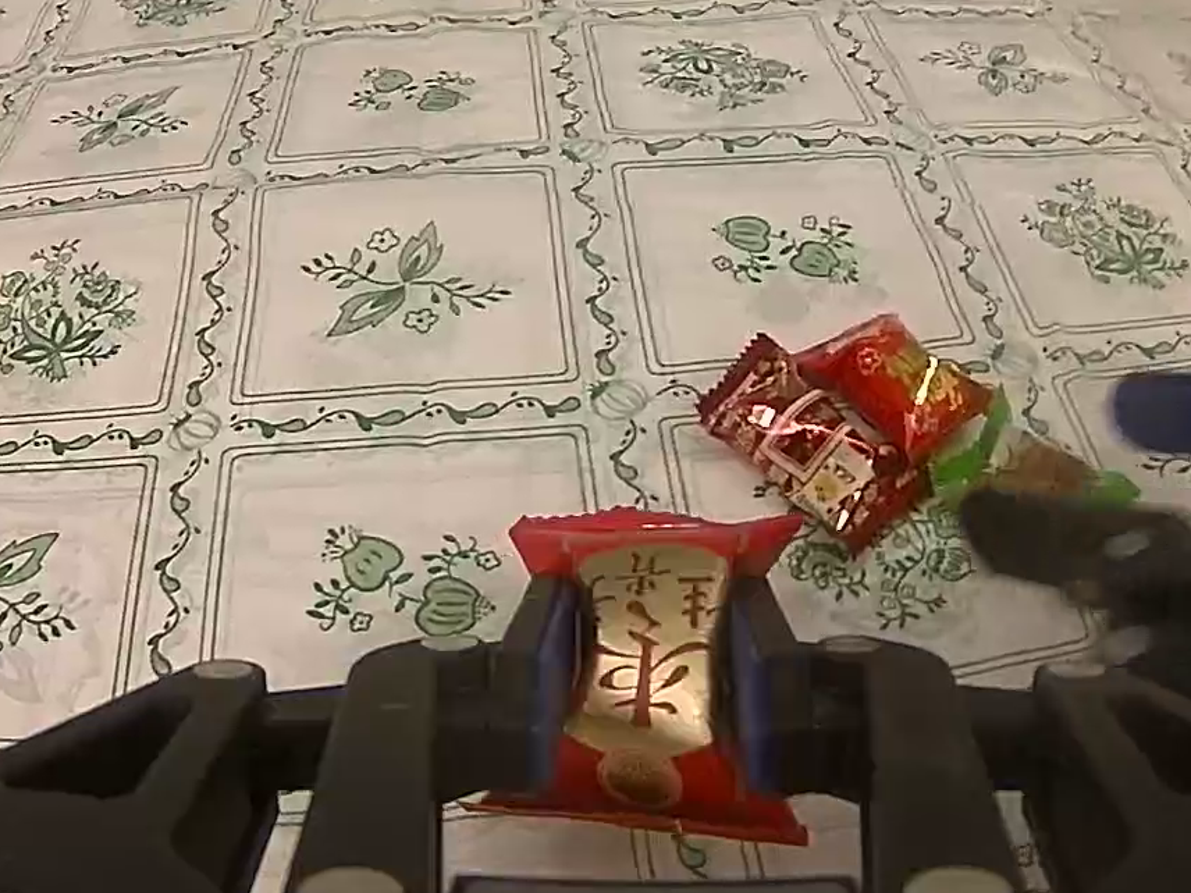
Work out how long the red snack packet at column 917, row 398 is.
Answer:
3.5 cm.
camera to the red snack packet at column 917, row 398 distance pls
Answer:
22.0 cm.
